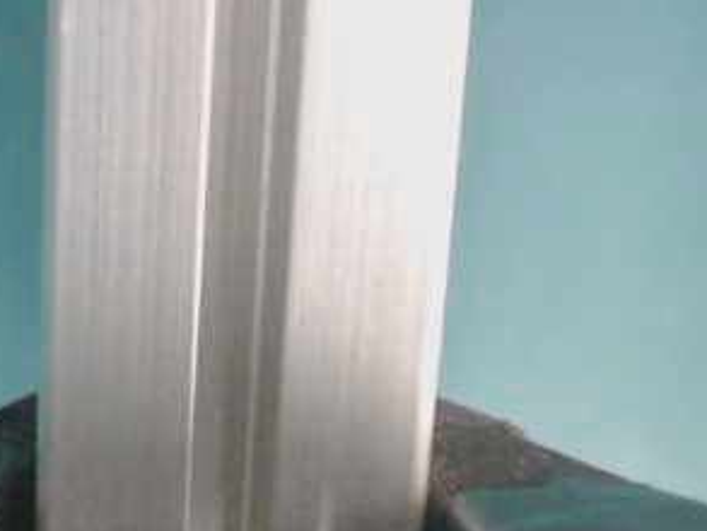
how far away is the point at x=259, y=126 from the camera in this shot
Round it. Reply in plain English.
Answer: Roughly 12 centimeters.
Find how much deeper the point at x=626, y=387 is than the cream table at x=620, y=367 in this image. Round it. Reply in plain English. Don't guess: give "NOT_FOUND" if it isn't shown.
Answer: NOT_FOUND
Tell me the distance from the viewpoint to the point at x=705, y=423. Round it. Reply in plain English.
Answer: 25 centimeters.
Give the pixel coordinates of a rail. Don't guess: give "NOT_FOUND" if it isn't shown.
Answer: x=240, y=247
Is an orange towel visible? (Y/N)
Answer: N.
